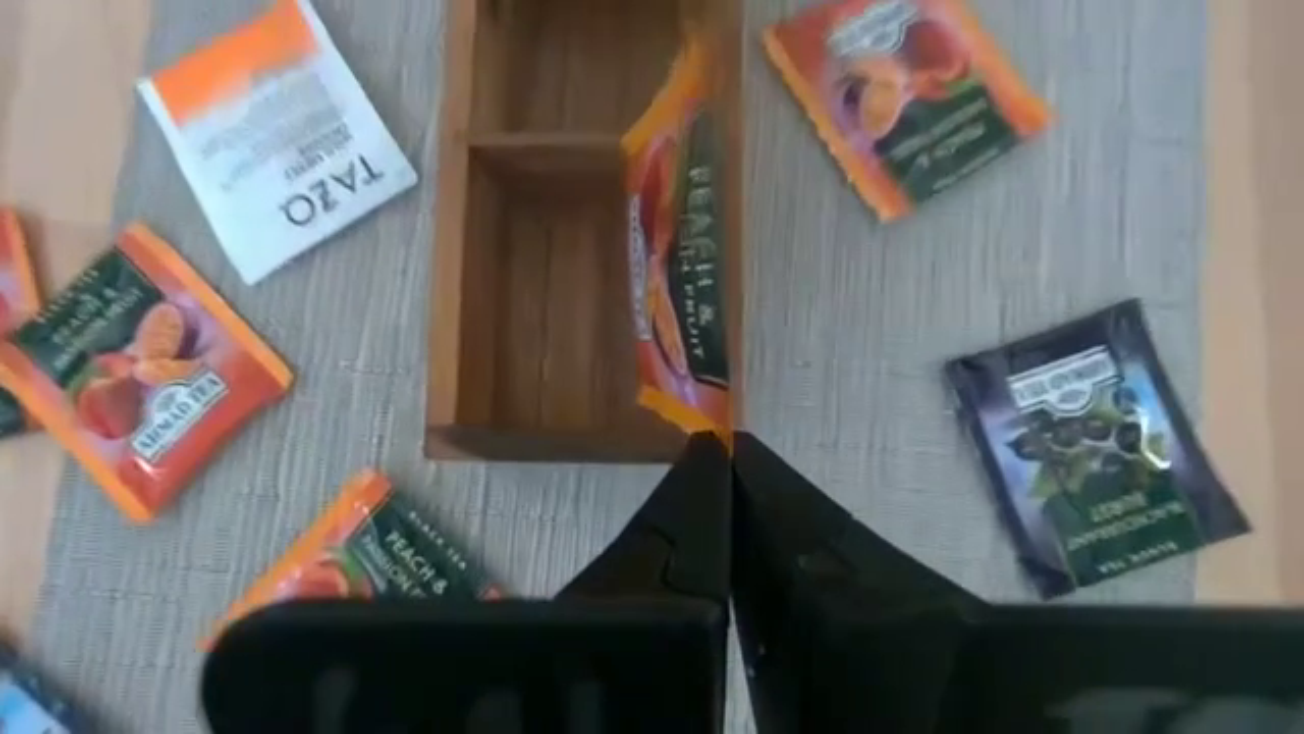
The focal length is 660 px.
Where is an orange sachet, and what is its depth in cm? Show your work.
Pixel: (143, 374)
Edge pixels: (64, 444), (216, 296)
Size in pixels = sqrt((216 - 64)**2 + (444 - 296)**2) = 212 px
Physical size ~ 6.5 cm
Depth = focal length * physical size / size in pixels = 660 * 6.5 / 212 = 20.2 cm
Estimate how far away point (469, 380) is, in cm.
17.3
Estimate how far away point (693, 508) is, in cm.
7.8
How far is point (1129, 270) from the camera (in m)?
0.213
